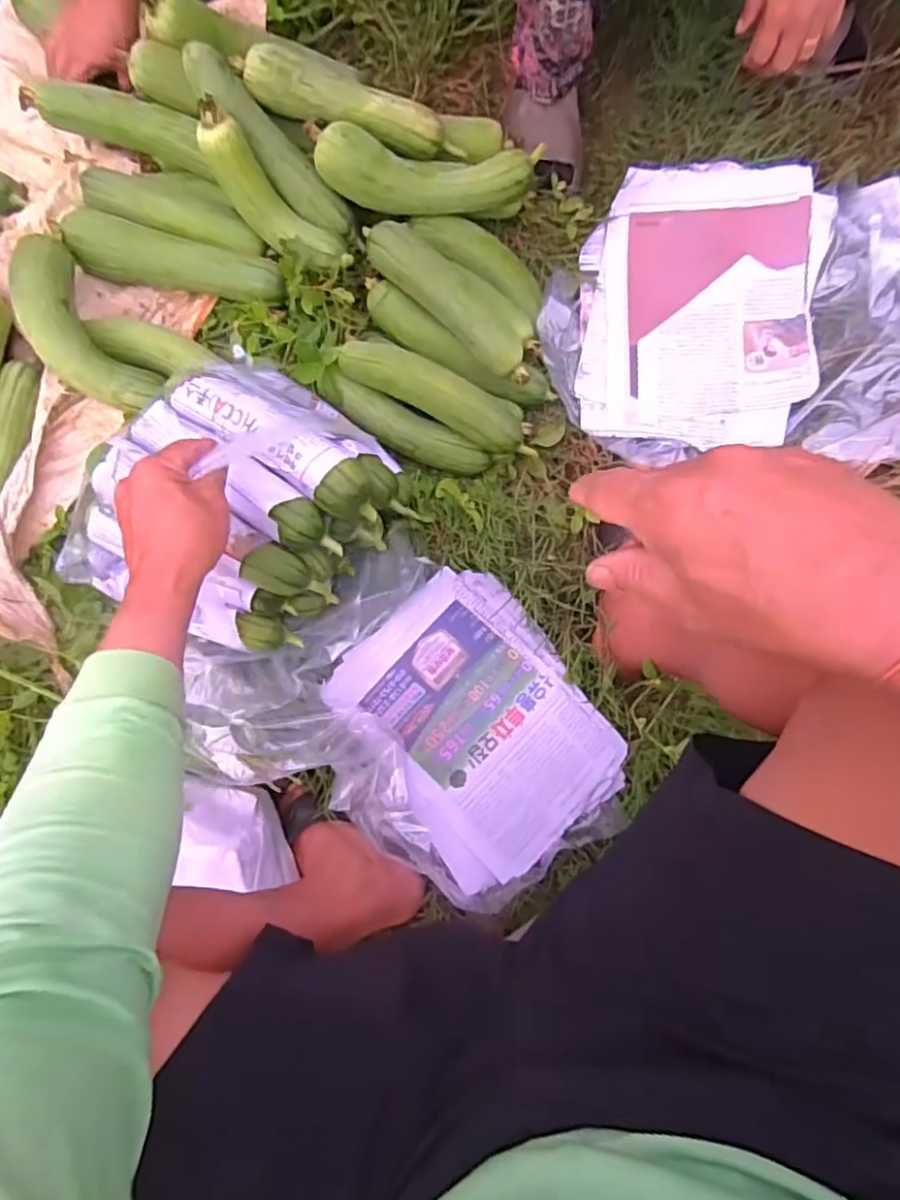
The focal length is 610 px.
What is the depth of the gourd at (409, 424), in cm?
71.1
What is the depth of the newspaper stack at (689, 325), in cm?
69.1
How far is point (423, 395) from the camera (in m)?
0.654
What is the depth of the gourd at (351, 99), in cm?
70.0
